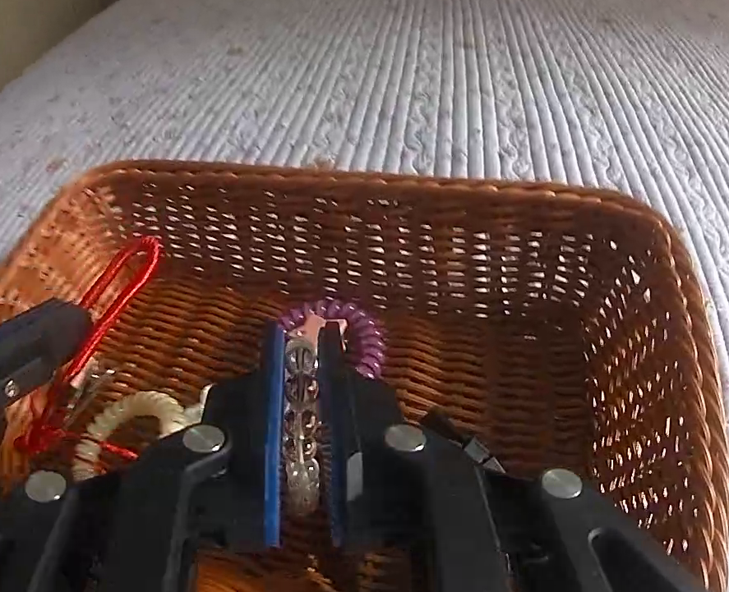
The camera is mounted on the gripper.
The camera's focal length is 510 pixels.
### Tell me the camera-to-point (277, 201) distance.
21.5 cm

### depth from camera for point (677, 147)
31.5 cm

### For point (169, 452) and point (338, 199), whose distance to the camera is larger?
point (338, 199)

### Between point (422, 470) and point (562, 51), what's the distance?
45.7 cm

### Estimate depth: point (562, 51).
41.3 cm

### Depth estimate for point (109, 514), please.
7.0 cm

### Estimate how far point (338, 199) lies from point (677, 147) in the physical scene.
27.6 cm

